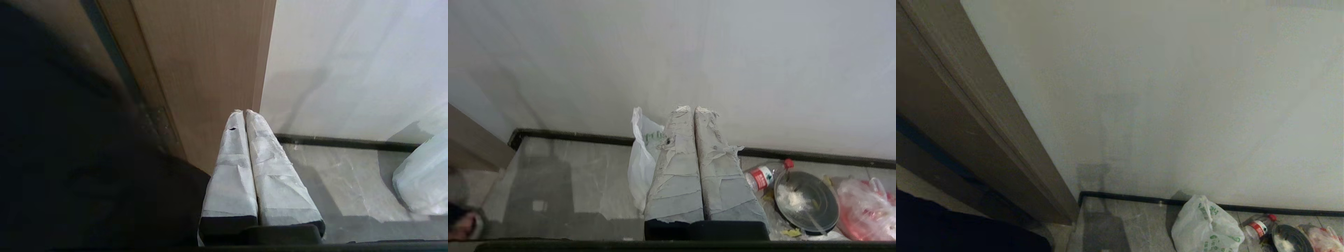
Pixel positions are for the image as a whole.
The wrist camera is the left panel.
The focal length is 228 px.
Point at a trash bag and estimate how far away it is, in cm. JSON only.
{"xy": [423, 178], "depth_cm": 63.9}
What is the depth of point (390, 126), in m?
0.728
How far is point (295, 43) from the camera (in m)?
0.510
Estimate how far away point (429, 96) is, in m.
0.604
